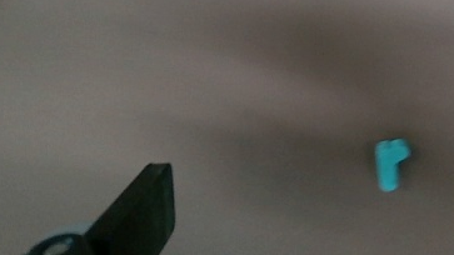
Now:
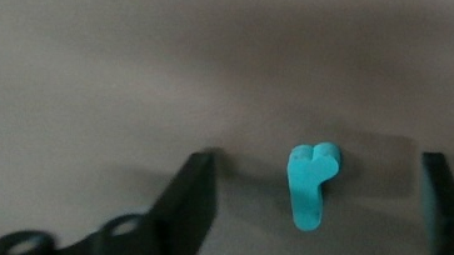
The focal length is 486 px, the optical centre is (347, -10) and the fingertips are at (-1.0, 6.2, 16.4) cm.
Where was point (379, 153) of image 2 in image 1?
[430, 143]
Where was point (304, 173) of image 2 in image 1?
[387, 157]
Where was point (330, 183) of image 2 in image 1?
[400, 162]
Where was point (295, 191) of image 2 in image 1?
[381, 168]
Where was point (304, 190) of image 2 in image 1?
[387, 167]
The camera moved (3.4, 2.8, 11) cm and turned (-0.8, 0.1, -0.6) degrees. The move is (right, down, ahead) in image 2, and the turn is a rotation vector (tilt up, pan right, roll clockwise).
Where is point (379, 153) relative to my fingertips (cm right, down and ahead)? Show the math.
In image 1: (430, 143)
Lens distortion: small
Corrected for the turn = (430, 143) rotated by (0.8, -0.1, 0.6) degrees = (427, 136)
Disparity in x = 427 - 379 = 48 px
Pixels from centre = 427 - 347 = 80 px
Depth = (focal length * move right - pixels from centre * move ahead) / disparity = (486 * 3.4 - 80 * 11) / 48 = (1652.4 - 880) / 48 = 772.4 / 48 = 16.1 cm
Right of the camera = (x - centre x) * depth / focal length = (379 - 347) * 16.1 / 486 = 1.1 cm
Down from the camera = (y - centre y) * depth / focal length = (153 - (-10)) * 16.1 / 486 = 5.4 cm
Offset = (right, down, depth) - fingertips = (1.1, 5.4, 16.1) - (-1.0, 6.2, 16.4) = (2.1, -0.8, -0.3) cm
Would the fingertips close on that exact spot? maybe
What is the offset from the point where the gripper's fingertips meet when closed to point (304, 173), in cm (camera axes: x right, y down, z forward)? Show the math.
In image 1: (387, 157)
Lens distortion: small
Corrected for the turn = (387, 157) rotated by (0.8, -0.1, 0.6) degrees = (384, 150)
Disparity in x = 384 - 304 = 80 px
Pixels from centre = 384 - 347 = 37 px
Depth = (focal length * move right - pixels from centre * move ahead) / disparity = (486 * 3.4 - 37 * 11) / 80 = (1652.4 - 407) / 80 = 1245.4 / 80 = 15.6 cm
Right of the camera = (x - centre x) * depth / focal length = (304 - 347) * 15.6 / 486 = -1.4 cm
Down from the camera = (y - centre y) * depth / focal length = (173 - (-10)) * 15.6 / 486 = 5.9 cm
Offset = (right, down, depth) - fingertips = (-1.4, 5.9, 15.6) - (-1.0, 6.2, 16.4) = (-0.4, -0.3, -0.8) cm
Would the fingertips close on that exact spot? yes
